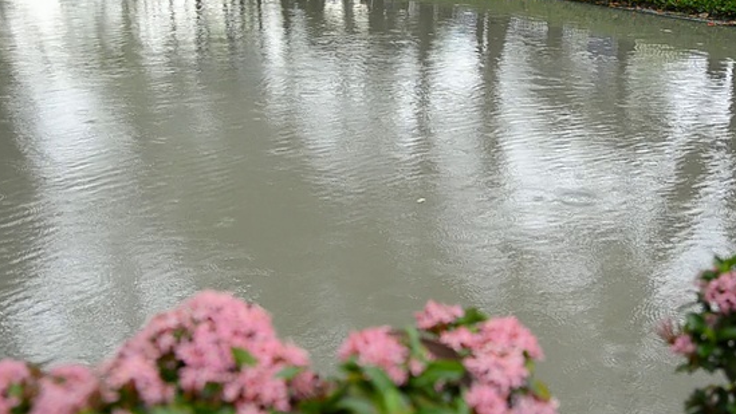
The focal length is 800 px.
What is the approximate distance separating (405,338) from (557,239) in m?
3.13

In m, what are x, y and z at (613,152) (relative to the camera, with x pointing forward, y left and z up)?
(6.36, -1.97, 0.44)

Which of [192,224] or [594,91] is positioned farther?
[594,91]

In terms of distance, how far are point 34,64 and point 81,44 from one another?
3.94ft

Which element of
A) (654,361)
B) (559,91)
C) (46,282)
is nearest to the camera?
(654,361)

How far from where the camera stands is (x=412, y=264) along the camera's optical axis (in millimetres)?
4485

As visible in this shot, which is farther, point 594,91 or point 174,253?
point 594,91

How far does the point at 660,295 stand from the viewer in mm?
4160

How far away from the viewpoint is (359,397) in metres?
1.56

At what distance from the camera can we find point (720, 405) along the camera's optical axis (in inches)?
91.9

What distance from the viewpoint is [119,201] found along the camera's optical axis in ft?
17.4

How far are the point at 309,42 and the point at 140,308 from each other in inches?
288

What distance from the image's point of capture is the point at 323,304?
4.09m

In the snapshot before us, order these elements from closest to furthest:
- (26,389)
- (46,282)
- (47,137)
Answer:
1. (26,389)
2. (46,282)
3. (47,137)

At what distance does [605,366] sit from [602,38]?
878cm

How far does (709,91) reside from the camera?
847 centimetres

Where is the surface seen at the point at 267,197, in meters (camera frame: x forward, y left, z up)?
(5.39, 0.67, 0.06)

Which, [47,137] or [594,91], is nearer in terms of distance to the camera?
[47,137]

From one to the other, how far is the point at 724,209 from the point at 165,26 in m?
8.79

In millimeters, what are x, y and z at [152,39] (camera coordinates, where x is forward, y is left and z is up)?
(10714, 2869, 2229)

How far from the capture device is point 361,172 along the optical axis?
5.88 m

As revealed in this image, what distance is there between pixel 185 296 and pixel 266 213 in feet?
3.64

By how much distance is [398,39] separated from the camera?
11.2 metres
